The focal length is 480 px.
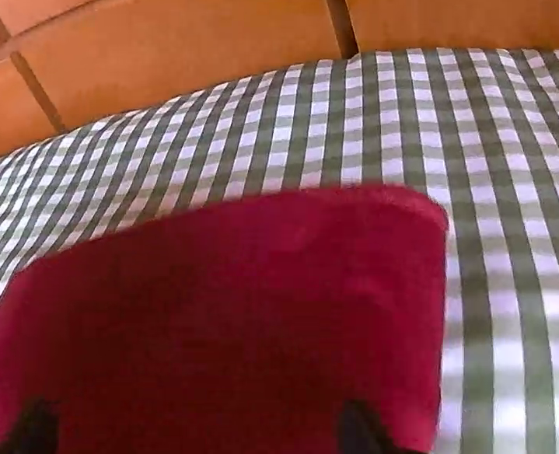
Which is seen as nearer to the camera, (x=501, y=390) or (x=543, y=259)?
(x=501, y=390)

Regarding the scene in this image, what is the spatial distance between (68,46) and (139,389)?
0.484 meters

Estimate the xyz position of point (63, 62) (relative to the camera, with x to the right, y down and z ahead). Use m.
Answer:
(-0.256, -0.211, 0.523)

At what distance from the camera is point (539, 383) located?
0.180m

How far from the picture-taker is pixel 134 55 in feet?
1.657

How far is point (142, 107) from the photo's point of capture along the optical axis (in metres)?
0.553

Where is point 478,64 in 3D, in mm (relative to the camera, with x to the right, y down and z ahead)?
(180, -145, 381)

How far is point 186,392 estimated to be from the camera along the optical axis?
0.165m

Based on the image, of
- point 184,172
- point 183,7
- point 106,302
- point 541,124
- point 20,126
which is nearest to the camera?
point 106,302

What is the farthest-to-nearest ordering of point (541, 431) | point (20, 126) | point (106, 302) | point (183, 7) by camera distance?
point (20, 126) > point (183, 7) > point (106, 302) > point (541, 431)

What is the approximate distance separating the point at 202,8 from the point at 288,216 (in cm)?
33.2

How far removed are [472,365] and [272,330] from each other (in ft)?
0.311

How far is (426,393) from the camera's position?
0.157m

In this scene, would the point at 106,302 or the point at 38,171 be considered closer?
the point at 106,302

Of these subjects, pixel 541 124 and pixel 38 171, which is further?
pixel 38 171

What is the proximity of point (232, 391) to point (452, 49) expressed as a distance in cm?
37.9

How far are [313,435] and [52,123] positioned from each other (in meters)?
0.583

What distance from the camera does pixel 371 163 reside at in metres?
0.326

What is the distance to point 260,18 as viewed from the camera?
452 millimetres

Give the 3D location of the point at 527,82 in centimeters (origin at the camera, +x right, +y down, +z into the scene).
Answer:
(21.3, -12.5, 35.2)

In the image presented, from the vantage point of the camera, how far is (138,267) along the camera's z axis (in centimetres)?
21.6

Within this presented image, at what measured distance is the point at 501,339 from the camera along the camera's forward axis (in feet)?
0.661

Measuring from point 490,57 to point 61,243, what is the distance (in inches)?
16.33
